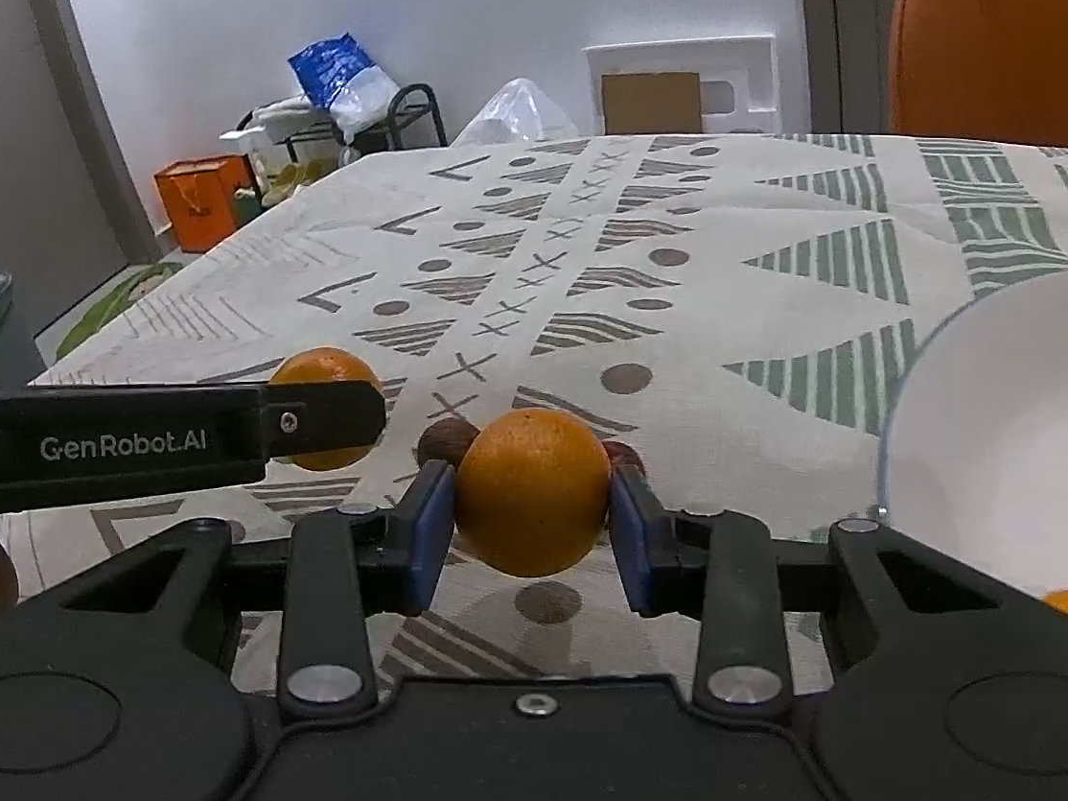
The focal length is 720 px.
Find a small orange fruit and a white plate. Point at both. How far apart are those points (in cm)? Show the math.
Small orange fruit: at (534, 476), depth ≈ 13.1 cm
White plate: at (1061, 367), depth ≈ 19.1 cm
Gap across the image ≈ 17.6 cm
Depth gap = 19.1 - 13.1 = 6.0 cm
Total distance = √(gap across the image² + depth gap²) = √(17.6² + 6.0²) = 18.6 cm
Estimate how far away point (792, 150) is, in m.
0.427
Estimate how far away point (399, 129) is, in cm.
185.7
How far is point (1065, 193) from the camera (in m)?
0.314
